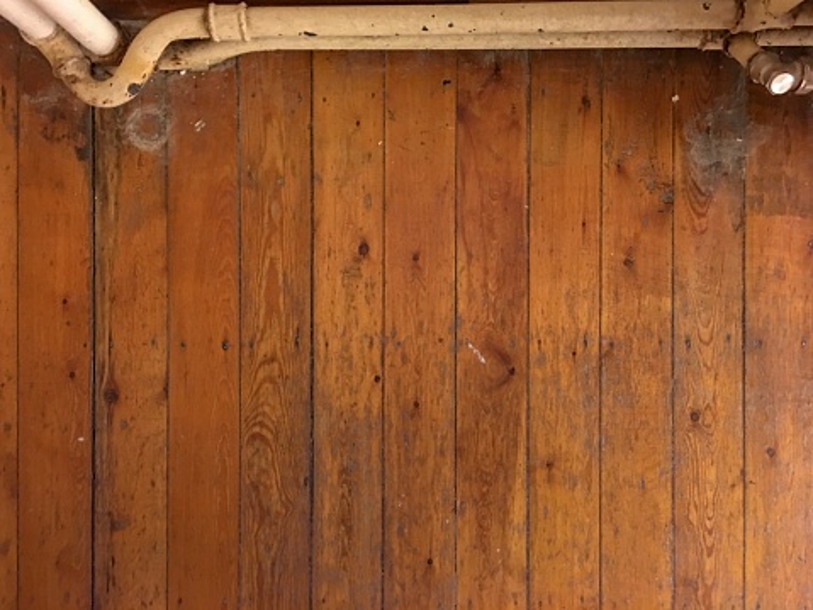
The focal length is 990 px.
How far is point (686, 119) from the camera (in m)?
1.42
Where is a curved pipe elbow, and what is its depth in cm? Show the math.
Position in the image: (129, 63)
Endpoints: (61, 79), (207, 28)
Span in pixels = sqrt((207 - 61)**2 + (79 - 28)**2) = 155 px
Actual span ~ 21.2 cm
Depth = focal length * actual span / span in pixels = 990 * 21.2 / 155 = 135.4 cm
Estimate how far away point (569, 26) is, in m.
1.34
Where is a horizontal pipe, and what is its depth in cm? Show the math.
Position in the image: (484, 41)
Endpoints: (163, 56), (723, 36)
Span in pixels = sqrt((723 - 163)**2 + (56 - 36)**2) = 560 px
Actual span ~ 78.3 cm
Depth = focal length * actual span / span in pixels = 990 * 78.3 / 560 = 138.4 cm
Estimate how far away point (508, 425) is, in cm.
142.9
